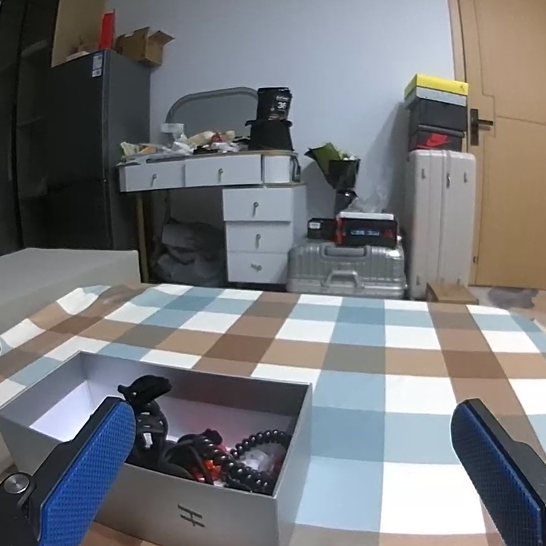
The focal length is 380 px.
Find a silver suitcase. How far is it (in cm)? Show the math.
Location: (320, 266)
Edge pixels: (288, 266), (405, 272)
Size in the image = √((405 - 288)² + (272 - 266)²) = 117 px
Physical size ≈ 46.3 cm
Distance from the camera = focal length × physical size / size in the image = 380 × 46.3 / 117 = 150.4 cm
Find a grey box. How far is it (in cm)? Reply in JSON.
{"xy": [234, 528], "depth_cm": 14.4}
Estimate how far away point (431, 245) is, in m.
1.565
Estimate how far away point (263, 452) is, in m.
0.226
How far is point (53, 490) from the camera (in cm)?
6.0
